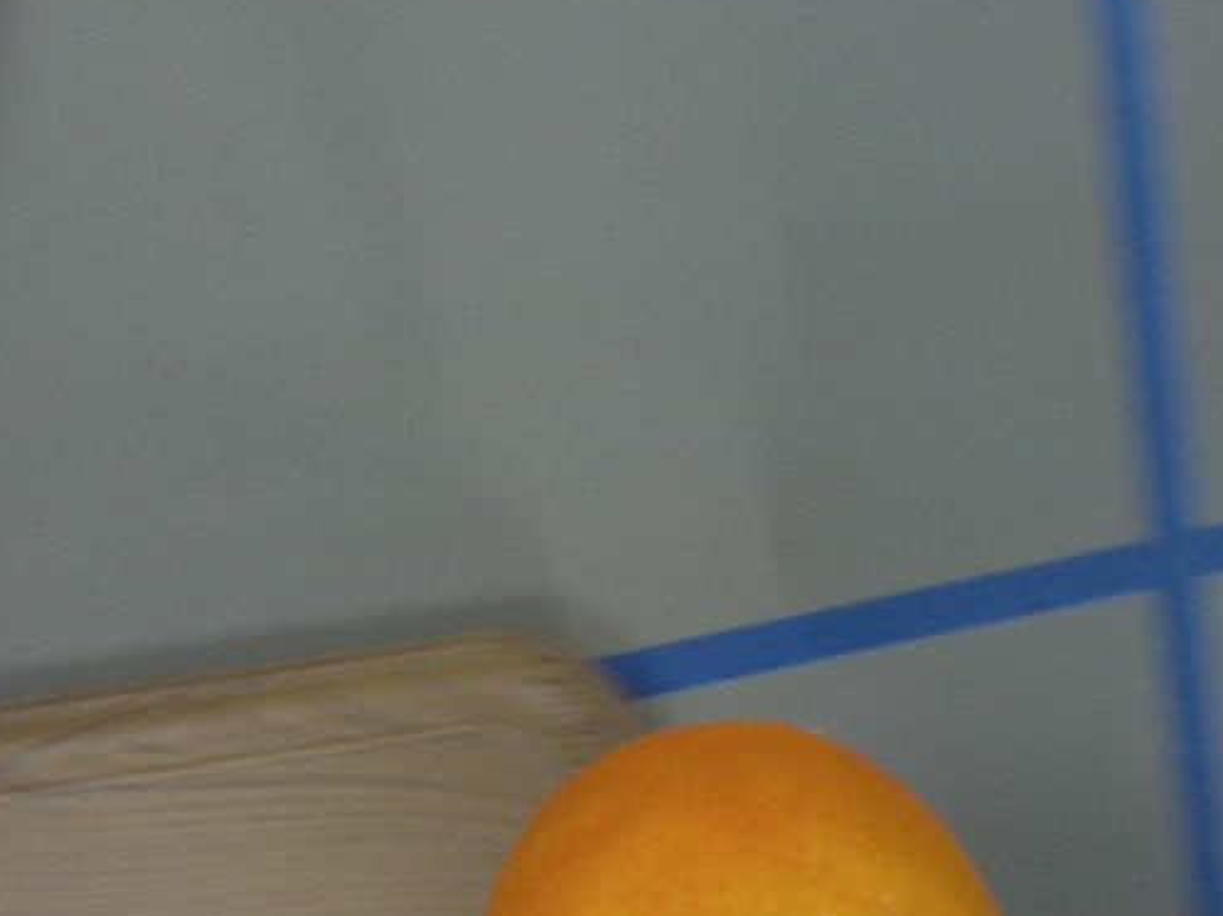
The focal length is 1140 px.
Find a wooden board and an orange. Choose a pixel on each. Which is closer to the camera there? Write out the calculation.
Wooden board: pixel (306, 823), depth: about 22.3 cm
Orange: pixel (722, 855), depth: about 13.9 cm
Depths: 13.9 < 22.3
Answer: orange
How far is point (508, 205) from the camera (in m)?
0.231
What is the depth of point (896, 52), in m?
0.237
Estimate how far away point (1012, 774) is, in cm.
24.7
